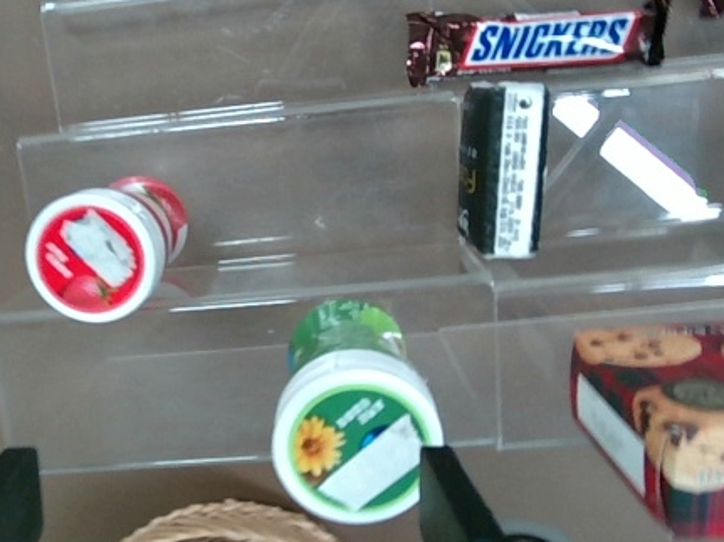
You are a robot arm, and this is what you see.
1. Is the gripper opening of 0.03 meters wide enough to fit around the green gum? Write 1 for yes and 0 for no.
0
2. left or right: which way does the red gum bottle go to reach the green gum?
Right.
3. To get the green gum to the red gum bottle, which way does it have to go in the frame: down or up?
Up.
